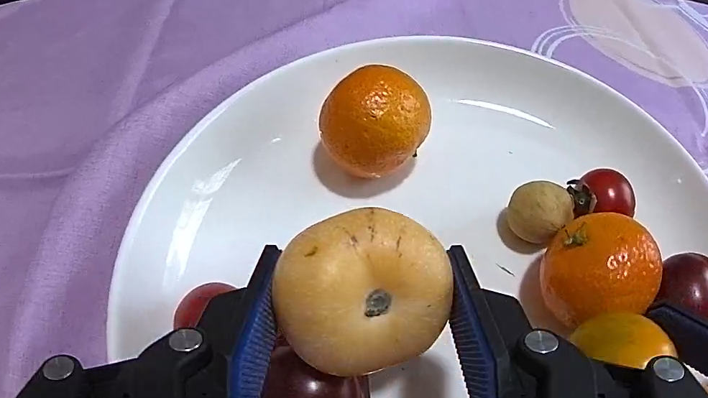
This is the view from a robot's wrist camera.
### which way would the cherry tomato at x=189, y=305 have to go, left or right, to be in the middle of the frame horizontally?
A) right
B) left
A) right

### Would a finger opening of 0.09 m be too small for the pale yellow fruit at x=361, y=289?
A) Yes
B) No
B) No

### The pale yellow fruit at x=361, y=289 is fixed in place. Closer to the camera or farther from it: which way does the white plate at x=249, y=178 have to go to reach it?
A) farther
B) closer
B) closer

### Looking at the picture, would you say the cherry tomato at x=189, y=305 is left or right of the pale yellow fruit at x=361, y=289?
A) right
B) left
B) left

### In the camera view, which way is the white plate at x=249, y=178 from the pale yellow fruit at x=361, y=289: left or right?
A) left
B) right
A) left

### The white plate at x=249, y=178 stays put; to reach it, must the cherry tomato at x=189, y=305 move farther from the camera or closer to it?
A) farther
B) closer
A) farther

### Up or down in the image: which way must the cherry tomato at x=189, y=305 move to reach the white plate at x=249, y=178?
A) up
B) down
A) up

